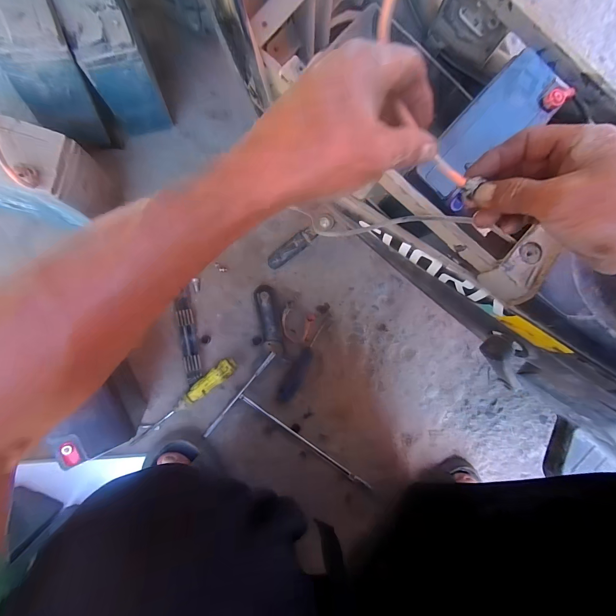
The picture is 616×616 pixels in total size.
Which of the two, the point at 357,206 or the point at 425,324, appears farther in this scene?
the point at 425,324

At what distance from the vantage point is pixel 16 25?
0.323m

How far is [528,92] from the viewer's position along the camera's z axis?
0.297 metres

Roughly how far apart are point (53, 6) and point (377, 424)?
2.396 ft

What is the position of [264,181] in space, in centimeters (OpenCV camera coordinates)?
(-2.3, -6.7, 15.9)

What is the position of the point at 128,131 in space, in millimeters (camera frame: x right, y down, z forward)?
(-297, -291, 495)

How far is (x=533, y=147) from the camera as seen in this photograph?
22.0cm

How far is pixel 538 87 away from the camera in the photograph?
0.299m

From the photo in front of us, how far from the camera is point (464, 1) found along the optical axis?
0.337 m

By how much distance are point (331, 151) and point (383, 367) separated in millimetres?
464

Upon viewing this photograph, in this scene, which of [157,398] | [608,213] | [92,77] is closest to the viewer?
[608,213]

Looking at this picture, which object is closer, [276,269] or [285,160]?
[285,160]

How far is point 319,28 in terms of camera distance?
0.363 m

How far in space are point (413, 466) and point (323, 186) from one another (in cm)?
56.3

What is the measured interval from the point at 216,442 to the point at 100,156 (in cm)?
50.3

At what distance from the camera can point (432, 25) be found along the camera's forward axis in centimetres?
37.9

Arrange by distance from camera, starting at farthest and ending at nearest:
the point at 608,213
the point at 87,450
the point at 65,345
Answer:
the point at 87,450 → the point at 608,213 → the point at 65,345

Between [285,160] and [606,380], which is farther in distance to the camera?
[606,380]

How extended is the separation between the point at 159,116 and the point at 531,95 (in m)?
0.524

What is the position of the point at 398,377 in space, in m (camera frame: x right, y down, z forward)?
(0.172, 0.132, 0.570)

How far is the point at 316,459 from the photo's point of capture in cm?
53.0

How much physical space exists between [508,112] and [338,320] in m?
0.369

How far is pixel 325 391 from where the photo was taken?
543mm
